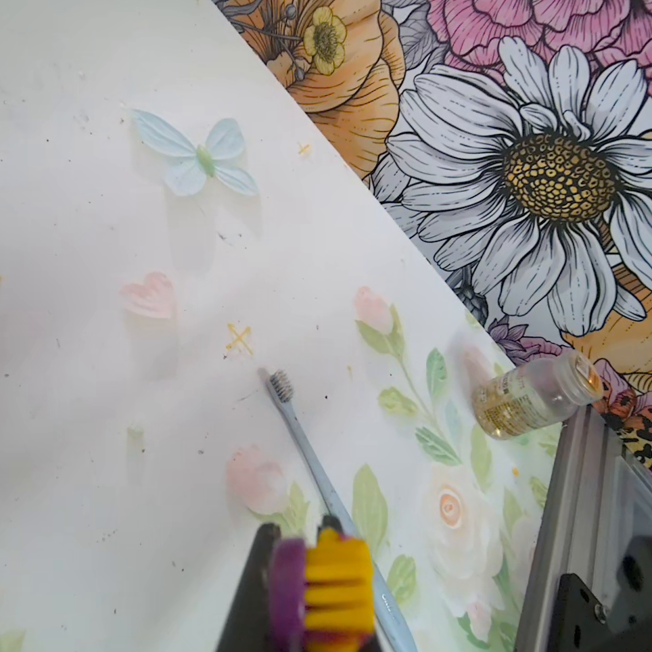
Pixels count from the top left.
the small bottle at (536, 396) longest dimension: 10.4 cm.
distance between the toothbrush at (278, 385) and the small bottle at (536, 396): 22.4 cm.
